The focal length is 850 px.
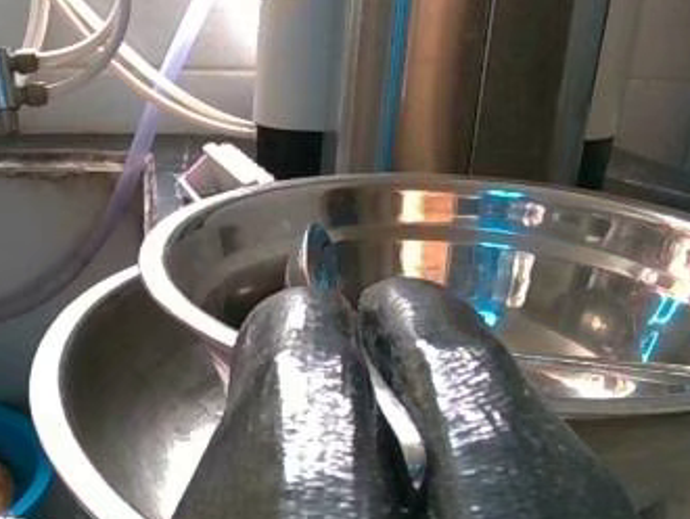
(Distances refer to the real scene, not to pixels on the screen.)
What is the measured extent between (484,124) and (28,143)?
301mm

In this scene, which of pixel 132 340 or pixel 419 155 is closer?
pixel 132 340

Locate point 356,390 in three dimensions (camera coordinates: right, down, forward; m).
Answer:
(0.001, 0.011, 0.069)

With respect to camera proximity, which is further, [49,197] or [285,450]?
[49,197]

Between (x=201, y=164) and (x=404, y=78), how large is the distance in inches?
4.81

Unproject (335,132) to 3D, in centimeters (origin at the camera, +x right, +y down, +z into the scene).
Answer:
(-0.5, -5.6, 37.5)

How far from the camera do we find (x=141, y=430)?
173 millimetres

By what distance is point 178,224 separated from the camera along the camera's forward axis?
0.643 feet

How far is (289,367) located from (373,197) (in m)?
0.173

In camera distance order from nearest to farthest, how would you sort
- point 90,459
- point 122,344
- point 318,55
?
point 90,459, point 122,344, point 318,55

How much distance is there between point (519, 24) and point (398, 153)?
2.53 inches

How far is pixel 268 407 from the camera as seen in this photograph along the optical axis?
6.6 centimetres

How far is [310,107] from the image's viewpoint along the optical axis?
17.11 inches

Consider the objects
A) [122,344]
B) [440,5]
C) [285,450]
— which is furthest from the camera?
[440,5]

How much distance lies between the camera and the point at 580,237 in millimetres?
231

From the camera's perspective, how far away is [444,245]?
0.802 ft

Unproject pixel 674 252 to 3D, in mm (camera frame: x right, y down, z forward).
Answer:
(76, -1, 207)

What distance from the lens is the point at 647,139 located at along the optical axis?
0.604 m

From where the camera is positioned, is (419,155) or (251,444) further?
(419,155)

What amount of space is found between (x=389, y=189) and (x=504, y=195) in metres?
0.033

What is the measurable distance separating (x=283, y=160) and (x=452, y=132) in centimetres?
13.2

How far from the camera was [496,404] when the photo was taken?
70mm

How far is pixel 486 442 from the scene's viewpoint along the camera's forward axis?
0.217 ft
